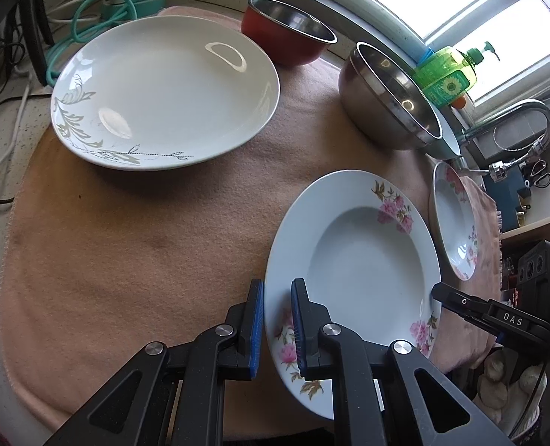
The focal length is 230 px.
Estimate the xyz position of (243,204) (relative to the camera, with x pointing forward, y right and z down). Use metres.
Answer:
(0.151, -0.021, -0.013)

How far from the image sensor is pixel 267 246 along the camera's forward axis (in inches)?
5.91

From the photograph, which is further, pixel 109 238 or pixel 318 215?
pixel 318 215

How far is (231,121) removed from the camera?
0.494 ft

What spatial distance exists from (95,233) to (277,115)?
6.52 inches

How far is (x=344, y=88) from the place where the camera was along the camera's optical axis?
0.201m

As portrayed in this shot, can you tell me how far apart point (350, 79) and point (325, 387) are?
0.842 feet

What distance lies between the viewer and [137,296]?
0.108 metres

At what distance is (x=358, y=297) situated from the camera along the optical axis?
0.529 feet

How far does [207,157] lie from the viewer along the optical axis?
0.117m

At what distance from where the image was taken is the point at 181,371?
62 millimetres

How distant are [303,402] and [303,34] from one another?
0.282 metres

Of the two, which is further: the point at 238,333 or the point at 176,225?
the point at 176,225

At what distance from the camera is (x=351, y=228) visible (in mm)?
166

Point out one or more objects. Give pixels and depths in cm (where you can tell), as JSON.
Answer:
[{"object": "tap", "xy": [549, 125]}, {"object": "red bowl", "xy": [290, 34], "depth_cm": 15.9}, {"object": "small pink-flowered plate", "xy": [361, 262], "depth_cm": 16.9}, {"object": "pink cloth", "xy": [132, 247], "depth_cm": 11.4}, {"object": "green soap bottle", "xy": [447, 76], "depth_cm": 25.8}, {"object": "steel bowl", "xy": [390, 98], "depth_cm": 16.0}]

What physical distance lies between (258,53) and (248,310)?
0.196m

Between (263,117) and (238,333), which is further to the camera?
(263,117)

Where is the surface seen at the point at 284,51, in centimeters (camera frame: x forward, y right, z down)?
(18.2, 0.9, -17.1)
